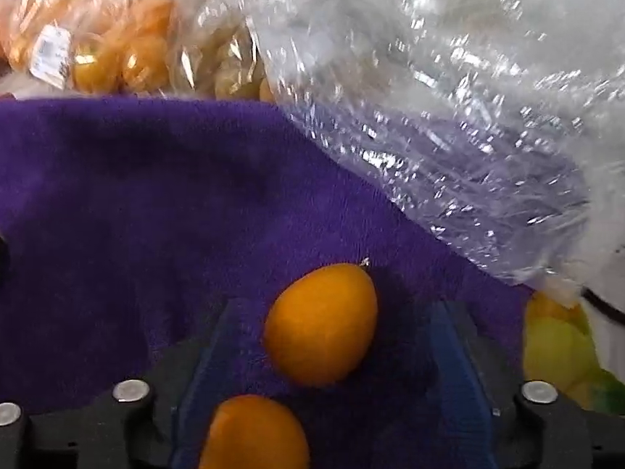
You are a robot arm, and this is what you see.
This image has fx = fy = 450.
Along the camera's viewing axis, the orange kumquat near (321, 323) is 5 in out.
